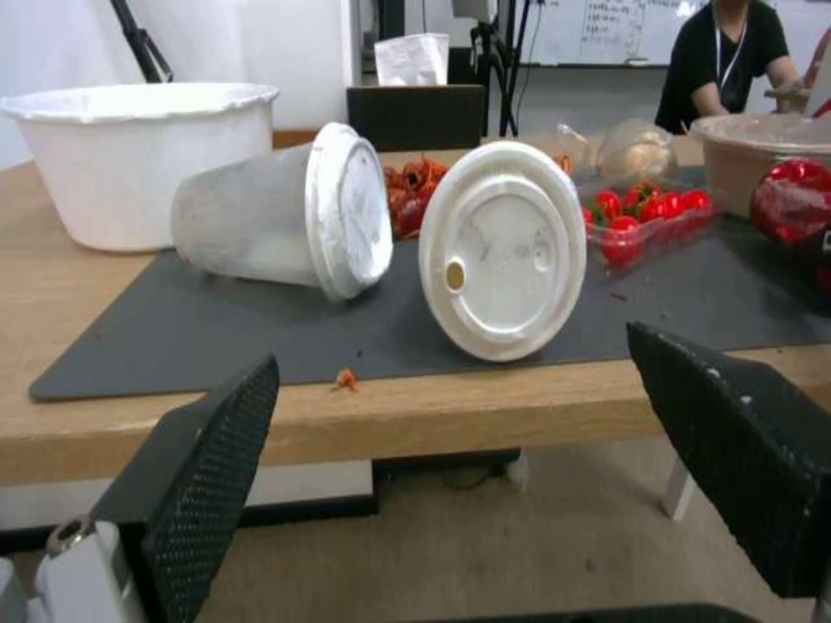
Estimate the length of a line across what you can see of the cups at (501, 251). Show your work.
True size: about 8.8 cm
Edge pixels: (418, 251), (586, 251)
Size in pixels = 586 - 418 = 168 px
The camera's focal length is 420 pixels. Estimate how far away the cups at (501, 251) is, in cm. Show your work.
Depth = focal length * true size / size in pixels = 420 * 8.8 / 168 = 22.0 cm
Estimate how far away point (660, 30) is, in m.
2.51
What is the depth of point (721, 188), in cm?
43.4
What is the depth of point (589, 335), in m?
0.27
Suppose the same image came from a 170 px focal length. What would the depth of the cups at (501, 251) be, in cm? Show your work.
Depth = focal length * true size / size in pixels = 170 * 8.8 / 168 = 8.9 cm
